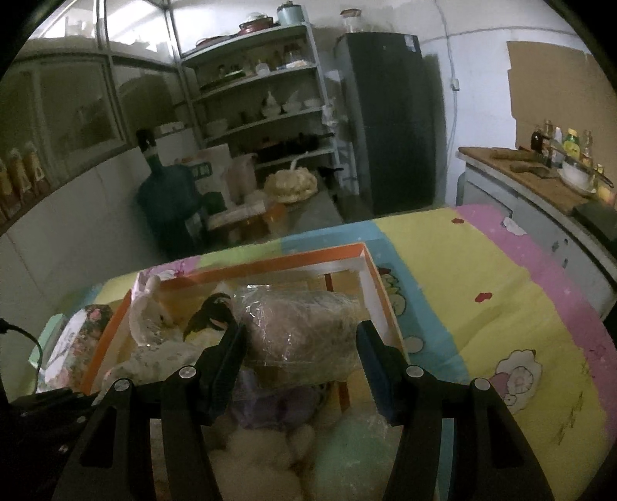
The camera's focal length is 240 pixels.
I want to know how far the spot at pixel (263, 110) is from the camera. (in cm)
around 146cm
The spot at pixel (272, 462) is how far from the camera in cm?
around 9cm
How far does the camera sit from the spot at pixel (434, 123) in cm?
around 140cm
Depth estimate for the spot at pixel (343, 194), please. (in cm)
around 201cm
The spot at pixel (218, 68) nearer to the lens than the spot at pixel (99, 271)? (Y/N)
N
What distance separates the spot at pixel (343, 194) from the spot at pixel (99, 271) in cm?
around 188cm
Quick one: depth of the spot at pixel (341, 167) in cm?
around 184cm
